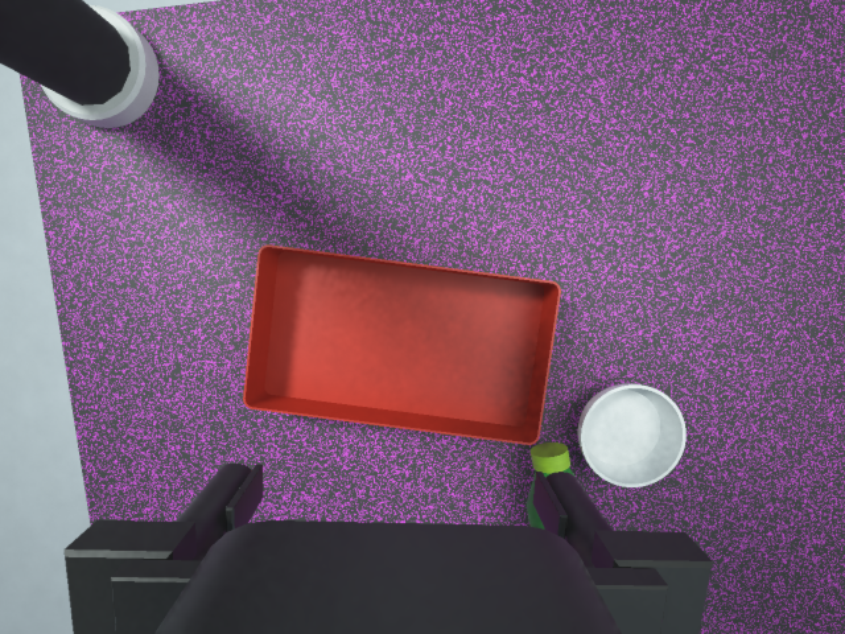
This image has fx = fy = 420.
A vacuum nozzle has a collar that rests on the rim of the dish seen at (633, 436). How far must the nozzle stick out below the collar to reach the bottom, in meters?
0.02 m

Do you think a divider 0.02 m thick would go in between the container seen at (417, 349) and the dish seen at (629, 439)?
Yes

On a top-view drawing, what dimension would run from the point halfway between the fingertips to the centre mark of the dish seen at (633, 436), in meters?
0.19 m

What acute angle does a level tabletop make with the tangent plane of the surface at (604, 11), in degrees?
0°

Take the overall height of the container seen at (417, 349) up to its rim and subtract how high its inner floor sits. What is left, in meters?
0.04 m

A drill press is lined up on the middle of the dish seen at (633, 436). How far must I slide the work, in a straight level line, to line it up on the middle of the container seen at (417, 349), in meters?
0.21 m

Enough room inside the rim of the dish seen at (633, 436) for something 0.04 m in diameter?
Yes

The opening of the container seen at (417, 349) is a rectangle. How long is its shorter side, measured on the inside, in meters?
0.13 m

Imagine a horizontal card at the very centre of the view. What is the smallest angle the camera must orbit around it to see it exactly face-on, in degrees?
4°

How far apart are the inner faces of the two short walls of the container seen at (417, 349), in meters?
0.23 m

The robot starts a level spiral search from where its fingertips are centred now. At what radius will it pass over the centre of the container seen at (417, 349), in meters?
0.03 m

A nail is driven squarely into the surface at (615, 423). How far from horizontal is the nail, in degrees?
90°

